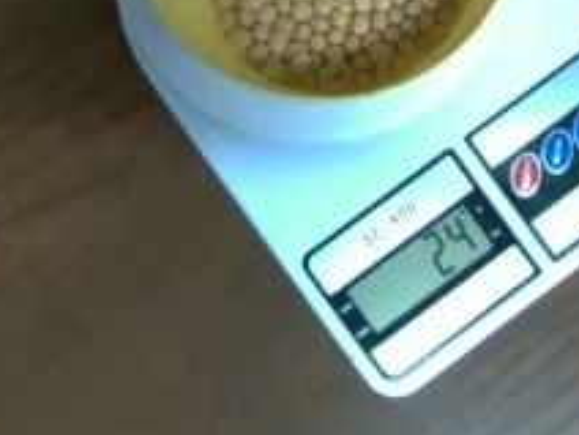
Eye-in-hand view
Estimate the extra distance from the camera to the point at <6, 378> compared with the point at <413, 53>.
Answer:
52 millimeters
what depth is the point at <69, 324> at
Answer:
345 millimeters
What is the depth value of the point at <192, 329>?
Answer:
340 millimeters
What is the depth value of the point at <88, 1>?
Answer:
359 millimeters
